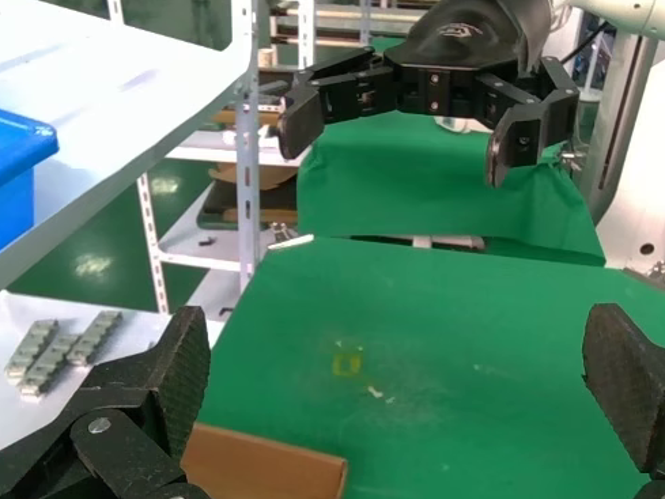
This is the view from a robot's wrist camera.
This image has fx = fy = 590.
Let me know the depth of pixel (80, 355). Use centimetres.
84.5 centimetres

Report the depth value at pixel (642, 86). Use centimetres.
168.7 centimetres

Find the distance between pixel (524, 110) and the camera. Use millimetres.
262 millimetres

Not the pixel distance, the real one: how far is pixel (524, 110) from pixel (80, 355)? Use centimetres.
76.1 centimetres

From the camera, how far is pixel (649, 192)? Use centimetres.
179.4 centimetres

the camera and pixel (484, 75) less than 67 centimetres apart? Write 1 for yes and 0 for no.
1

